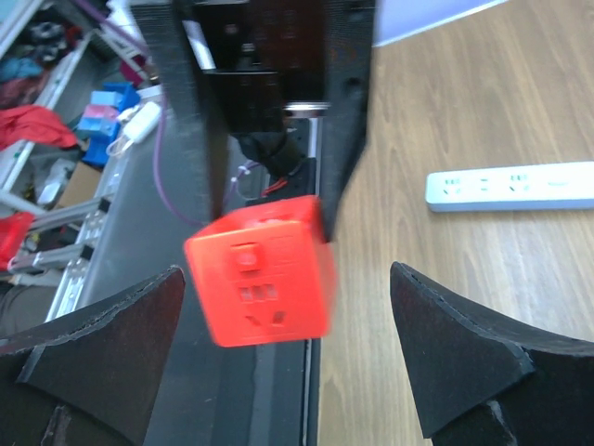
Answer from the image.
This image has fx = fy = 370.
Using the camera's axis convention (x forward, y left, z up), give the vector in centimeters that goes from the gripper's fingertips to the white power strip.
(24.1, -26.8, 6.1)
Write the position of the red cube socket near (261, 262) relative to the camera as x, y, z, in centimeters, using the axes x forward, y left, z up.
(17.1, 1.7, -1.7)
